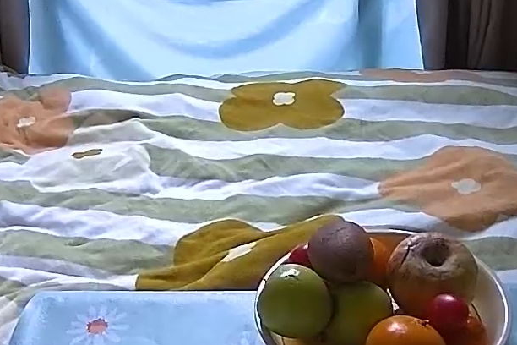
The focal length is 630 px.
Query: When handing tools across in bottom-to-top image order, which of the brown kiwi or the small red fruit at column 448, row 312 passes over first?
Result: the small red fruit
Query: Sweeping your eyes left to right across the picture, which one do you see second, the brown kiwi or the wrinkled brownish apple?
Result: the wrinkled brownish apple
Query: If the left and right halves of the photo were swapped, would the brown kiwi end up in the left half?
Result: yes
Query: Suppose a robot must pull the wrinkled brownish apple, not push it, so it ends up further off-centre in the image. Which side of the wrinkled brownish apple should the gripper hold, right or left?
Result: right
Query: If this photo were flipped upside down, would the brown kiwi appear below the small red fruit at column 448, row 312?
Result: yes
